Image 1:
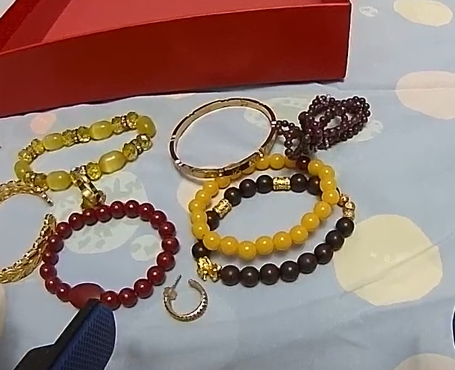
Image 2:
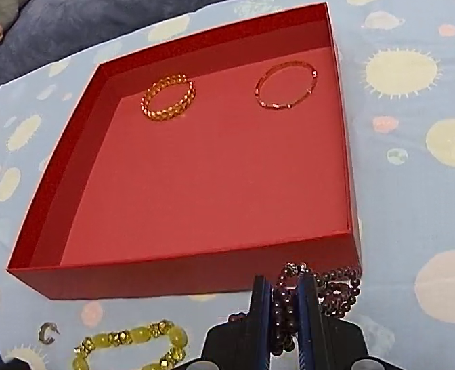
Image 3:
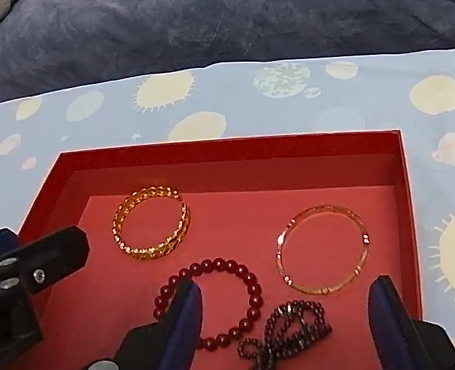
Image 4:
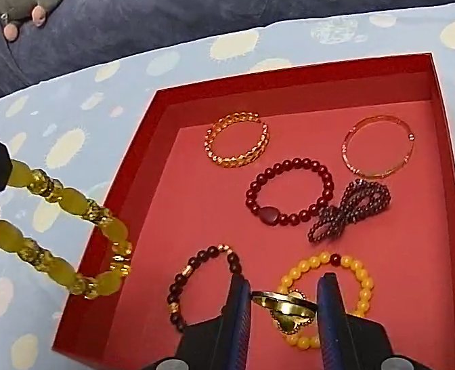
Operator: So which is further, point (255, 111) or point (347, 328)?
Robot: Between point (255, 111) and point (347, 328), the one lying at greater depth is point (255, 111).
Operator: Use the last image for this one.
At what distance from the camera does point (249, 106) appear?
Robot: Along the camera's viewing axis, point (249, 106) is 14.3 inches out.
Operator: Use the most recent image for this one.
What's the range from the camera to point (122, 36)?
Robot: Point (122, 36) sits 38.0 inches from the camera.
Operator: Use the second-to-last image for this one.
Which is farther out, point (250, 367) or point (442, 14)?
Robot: Between point (250, 367) and point (442, 14), the object deeper in the scene is point (442, 14).
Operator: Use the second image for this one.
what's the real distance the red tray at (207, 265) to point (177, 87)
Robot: The 3D distance between the red tray at (207, 265) and point (177, 87) comes to 9.5 inches.
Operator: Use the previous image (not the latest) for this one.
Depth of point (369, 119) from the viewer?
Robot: In camera coordinates, point (369, 119) has a depth of 12.0 inches.
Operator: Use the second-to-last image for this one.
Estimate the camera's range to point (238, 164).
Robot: By my estimate, point (238, 164) is 10.7 inches from the camera.
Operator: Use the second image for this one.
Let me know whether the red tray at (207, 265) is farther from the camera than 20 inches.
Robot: Nope.
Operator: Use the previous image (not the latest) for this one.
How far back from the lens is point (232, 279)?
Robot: The range from the camera to point (232, 279) is 9.8 inches.
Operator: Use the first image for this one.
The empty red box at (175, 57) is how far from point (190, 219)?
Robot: Measured in 3D, the distance from point (190, 219) to the empty red box at (175, 57) is 3.7 inches.
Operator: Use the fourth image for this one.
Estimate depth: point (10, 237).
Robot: Point (10, 237) sits 5.2 inches from the camera.
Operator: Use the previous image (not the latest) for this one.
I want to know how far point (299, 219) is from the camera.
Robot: Point (299, 219) sits 10.3 inches from the camera.
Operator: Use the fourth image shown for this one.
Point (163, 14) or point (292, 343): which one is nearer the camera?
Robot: Comparing point (163, 14) with point (292, 343), the nearer to the camera is point (292, 343).
